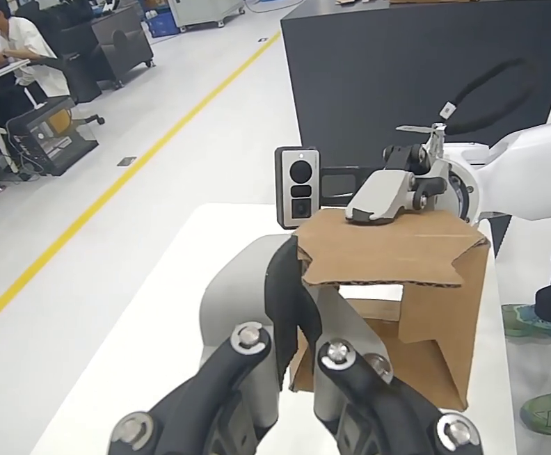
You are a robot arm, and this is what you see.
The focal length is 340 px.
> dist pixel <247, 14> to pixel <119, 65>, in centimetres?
About 273.7 centimetres.
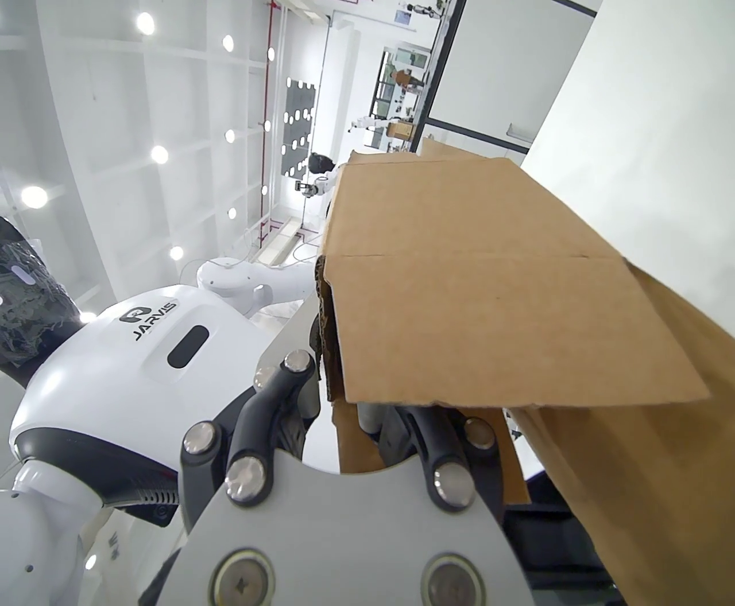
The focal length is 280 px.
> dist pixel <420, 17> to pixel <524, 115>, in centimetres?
About 643.7 centimetres.
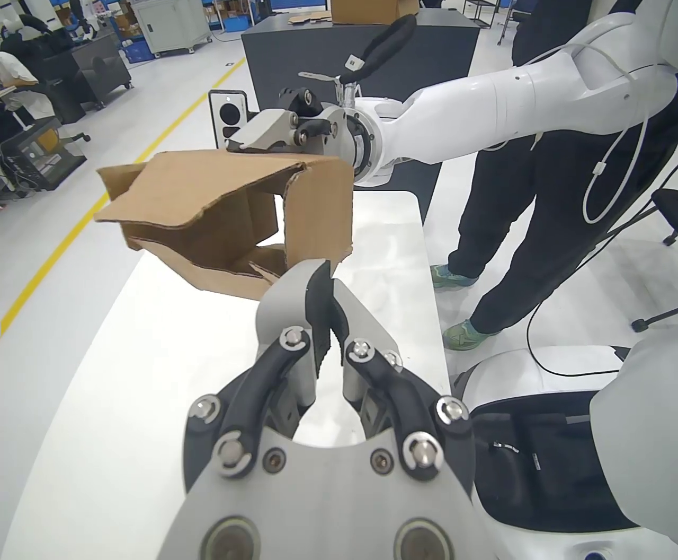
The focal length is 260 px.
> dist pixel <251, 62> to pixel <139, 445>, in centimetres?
About 107.4 centimetres.
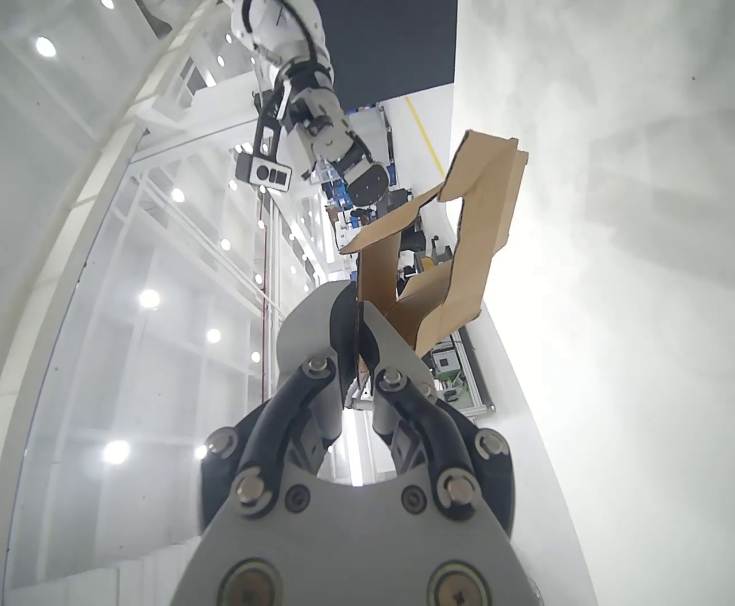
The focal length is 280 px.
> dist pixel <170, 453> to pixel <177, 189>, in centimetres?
About 499.4 centimetres.
